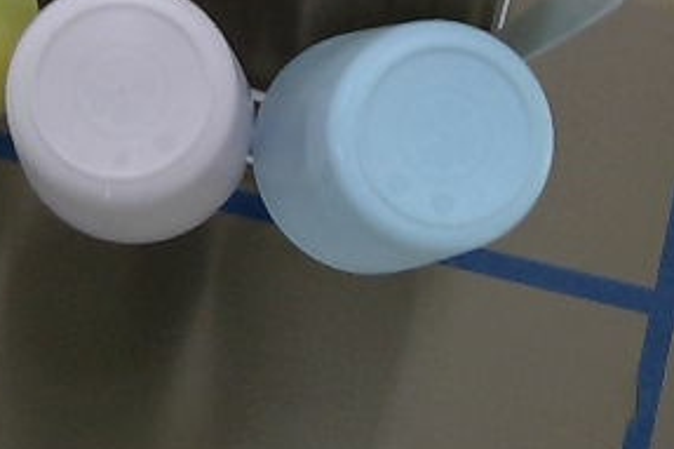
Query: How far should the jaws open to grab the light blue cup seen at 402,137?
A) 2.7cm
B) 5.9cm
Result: B
